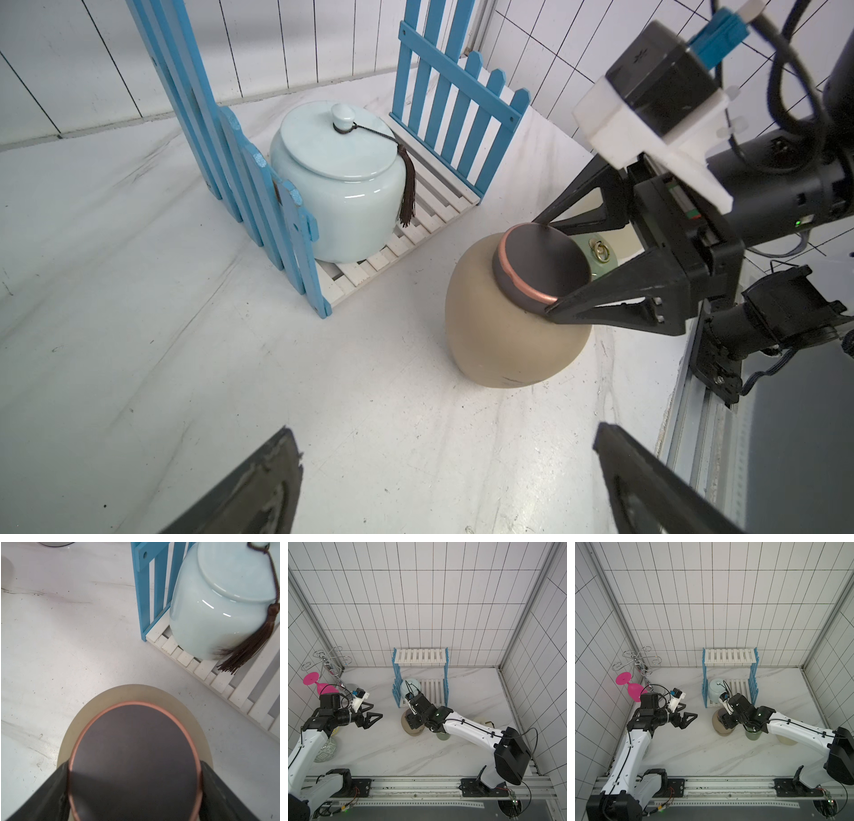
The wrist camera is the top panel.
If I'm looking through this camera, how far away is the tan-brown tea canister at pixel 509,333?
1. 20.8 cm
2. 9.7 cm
1
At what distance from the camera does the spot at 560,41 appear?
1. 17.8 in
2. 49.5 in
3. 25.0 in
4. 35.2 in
3
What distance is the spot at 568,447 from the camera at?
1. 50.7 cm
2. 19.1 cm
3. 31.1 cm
3
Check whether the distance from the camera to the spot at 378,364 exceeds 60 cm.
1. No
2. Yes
1
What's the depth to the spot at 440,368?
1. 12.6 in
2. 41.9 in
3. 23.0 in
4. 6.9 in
1
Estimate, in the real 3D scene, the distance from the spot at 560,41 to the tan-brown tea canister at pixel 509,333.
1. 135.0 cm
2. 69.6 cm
2
